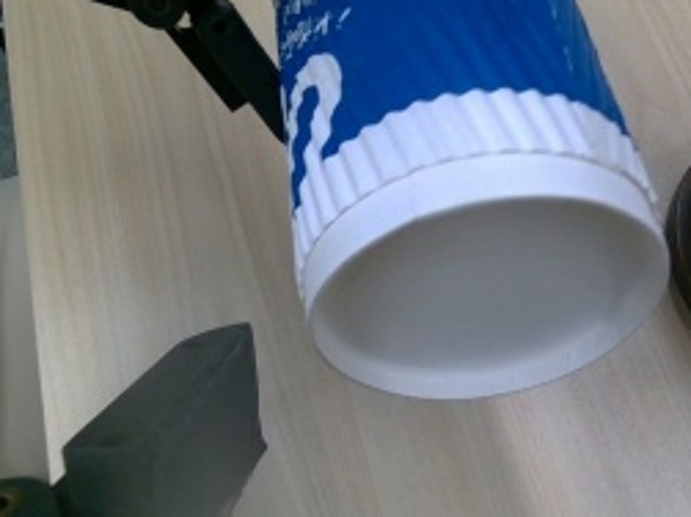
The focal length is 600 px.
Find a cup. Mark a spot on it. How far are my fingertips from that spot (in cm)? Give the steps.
Where the fingertips would meet: pixel (478, 353), depth ~ 11.2 cm
Cup: pixel (483, 251), depth ~ 9.0 cm
Forward = object depth - fingertip depth = 9.0 - 11.2 = -2.2 cm
Right of the fingertips ~ -0.1 cm
Down from the fingertips ~ -1.7 cm
Straight-line distance = sqrt(forward**2 + right**2 + down**2) = sqrt((-2.2)**2 + (-0.1)**2 + (-1.7)**2) = 2.8 cm
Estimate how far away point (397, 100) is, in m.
0.08
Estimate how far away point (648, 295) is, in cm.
9.7
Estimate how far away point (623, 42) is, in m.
0.24
